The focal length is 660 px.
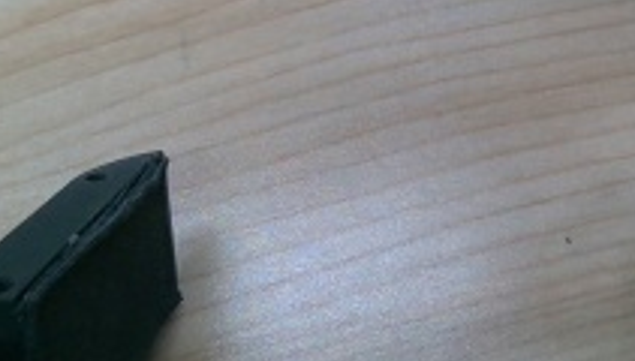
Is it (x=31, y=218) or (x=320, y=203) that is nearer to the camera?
(x=31, y=218)

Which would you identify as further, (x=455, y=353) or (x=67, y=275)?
(x=455, y=353)

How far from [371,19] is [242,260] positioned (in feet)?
0.170

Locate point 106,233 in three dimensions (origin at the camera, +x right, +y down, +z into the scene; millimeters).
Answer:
(-23, 6, 74)

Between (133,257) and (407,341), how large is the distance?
0.042m

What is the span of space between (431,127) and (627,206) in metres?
0.035

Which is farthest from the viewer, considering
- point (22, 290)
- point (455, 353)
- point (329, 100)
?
point (329, 100)

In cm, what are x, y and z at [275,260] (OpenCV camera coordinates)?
(-0.6, 1.2, 10.5)

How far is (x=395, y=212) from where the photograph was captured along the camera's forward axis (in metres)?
0.106

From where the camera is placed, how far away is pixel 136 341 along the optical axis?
0.082 metres

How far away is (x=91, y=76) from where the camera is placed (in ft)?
0.402

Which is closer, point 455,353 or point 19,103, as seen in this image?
point 455,353

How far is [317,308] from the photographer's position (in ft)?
0.330

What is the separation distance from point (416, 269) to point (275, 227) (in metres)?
0.024

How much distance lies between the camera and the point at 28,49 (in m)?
0.126

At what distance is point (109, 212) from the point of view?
7.8cm

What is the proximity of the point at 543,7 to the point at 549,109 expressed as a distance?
23mm

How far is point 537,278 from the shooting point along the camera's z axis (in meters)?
0.099

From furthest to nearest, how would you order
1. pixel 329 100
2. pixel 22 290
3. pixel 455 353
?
pixel 329 100
pixel 455 353
pixel 22 290

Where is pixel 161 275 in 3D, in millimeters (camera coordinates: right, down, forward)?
(-20, 12, 88)

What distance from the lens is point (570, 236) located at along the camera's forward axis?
0.102m

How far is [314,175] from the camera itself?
11.0 centimetres
